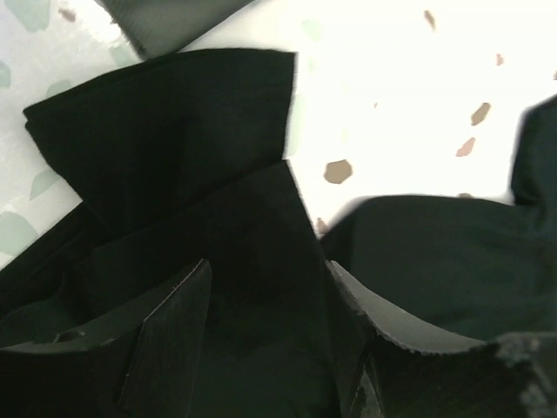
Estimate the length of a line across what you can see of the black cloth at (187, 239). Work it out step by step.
Actual size ≈ 12.9 cm
Endpoints: (24, 252), (312, 230)
Apparent size = √((312 − 24)² + (252 − 230)²) = 289 px
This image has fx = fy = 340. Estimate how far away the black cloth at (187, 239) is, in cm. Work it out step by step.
Distance = focal length × actual size / apparent size = 340 × 12.9 / 289 = 15.2 cm
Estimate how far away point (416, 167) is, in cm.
21.3
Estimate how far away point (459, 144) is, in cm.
22.2
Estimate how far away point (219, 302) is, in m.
0.171
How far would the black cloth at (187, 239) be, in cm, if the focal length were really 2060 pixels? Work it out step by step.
Distance = focal length × actual size / apparent size = 2060 × 12.9 / 289 = 92.0 cm
